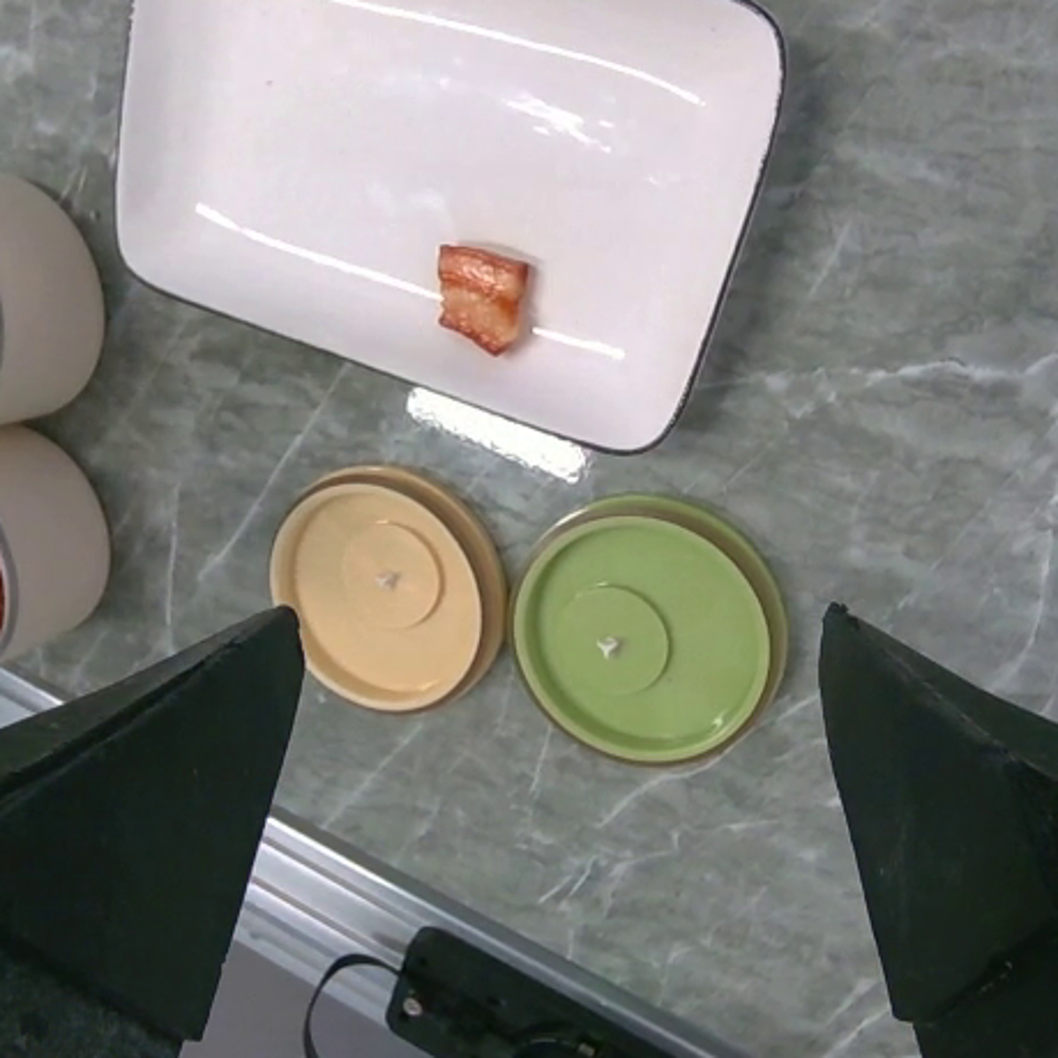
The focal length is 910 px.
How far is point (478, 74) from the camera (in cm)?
32.9
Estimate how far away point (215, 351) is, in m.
0.41
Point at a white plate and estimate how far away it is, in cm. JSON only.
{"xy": [330, 125], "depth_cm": 35.2}
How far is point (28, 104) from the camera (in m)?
0.40
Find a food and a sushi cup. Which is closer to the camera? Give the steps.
Food: at (485, 286), depth: about 33.9 cm
Sushi cup: at (12, 363), depth: about 37.4 cm
Compare the depths: 33.9 < 37.4
Closer: food
